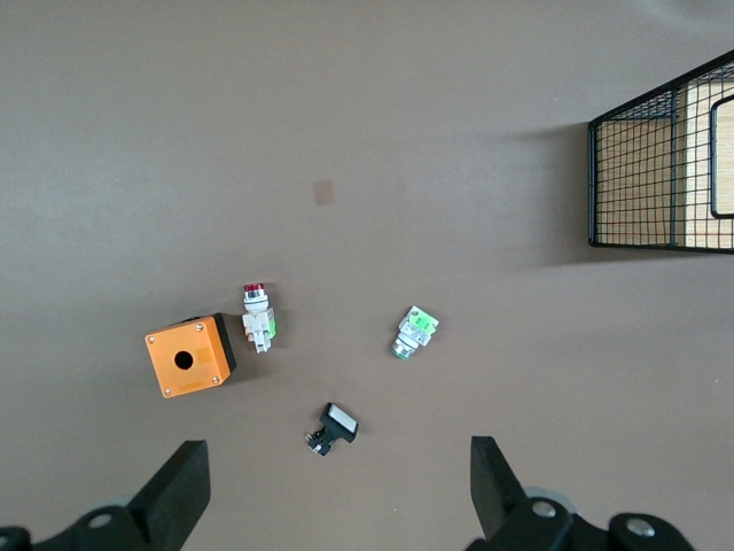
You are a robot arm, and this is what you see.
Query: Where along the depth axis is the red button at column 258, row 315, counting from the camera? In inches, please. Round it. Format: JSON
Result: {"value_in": 21}
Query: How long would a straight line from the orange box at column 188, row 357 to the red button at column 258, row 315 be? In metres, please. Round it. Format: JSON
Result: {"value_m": 0.09}
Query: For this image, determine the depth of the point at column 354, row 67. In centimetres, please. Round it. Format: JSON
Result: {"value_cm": 54}
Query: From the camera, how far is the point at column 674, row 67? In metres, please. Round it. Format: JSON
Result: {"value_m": 0.55}
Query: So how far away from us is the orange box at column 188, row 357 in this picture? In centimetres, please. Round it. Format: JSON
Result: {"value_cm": 52}
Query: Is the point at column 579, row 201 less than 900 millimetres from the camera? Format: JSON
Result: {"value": true}
